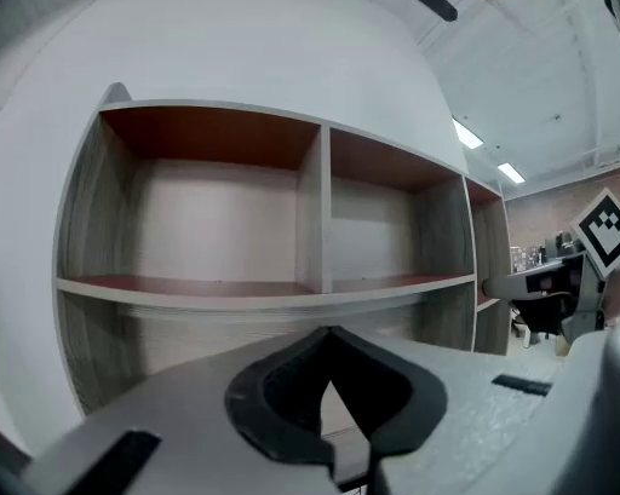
**Question:** How far from the camera would you say the spot at (420, 269) is, in m?
**Answer:** about 0.399 m

**Question:** Where along the depth axis is the spot at (156, 260), counting from the camera, in m?
**Answer:** about 0.248 m

**Question:** Work out how far the spot at (375, 105) is from the camera's viewpoint. Give it in m.
**Answer:** about 0.428 m

**Question:** If you measured from the camera, would the spot at (384, 240) or the spot at (167, 212) be closer?
**Answer:** the spot at (167, 212)

**Question:** What distance separates the spot at (196, 340) from the camera, in m?
**Answer:** about 0.254 m

**Question:** What's the distance from my viewpoint to the spot at (340, 194), in m?
**Answer:** about 0.351 m

**Question:** How far is the spot at (196, 340) located from the spot at (375, 105), in m?
**Answer:** about 0.696 m

